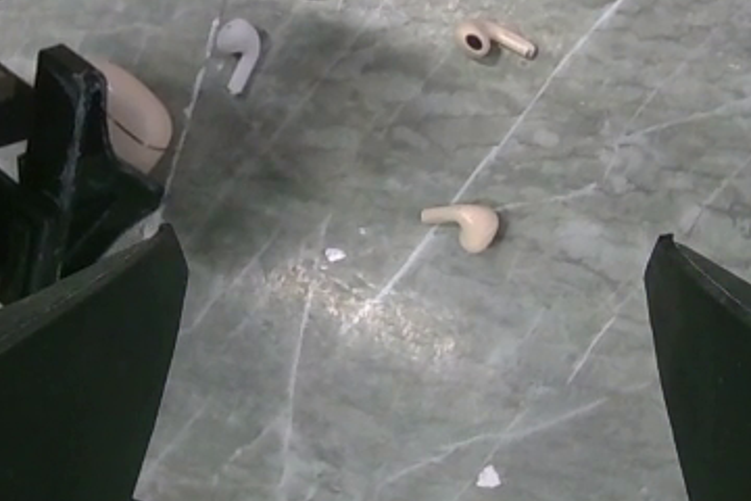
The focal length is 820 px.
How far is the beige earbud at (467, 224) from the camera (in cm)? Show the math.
Physical size ≈ 2.5 cm
Endpoints: (435, 208), (493, 237)
Apparent size = √((493 − 435)² + (237 − 208)²) = 65 px
Depth = focal length × physical size ÷ apparent size = 820 × 2.5 ÷ 65 = 31.5 cm
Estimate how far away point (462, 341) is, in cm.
32.3
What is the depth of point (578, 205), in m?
0.314
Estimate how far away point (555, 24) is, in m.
0.319
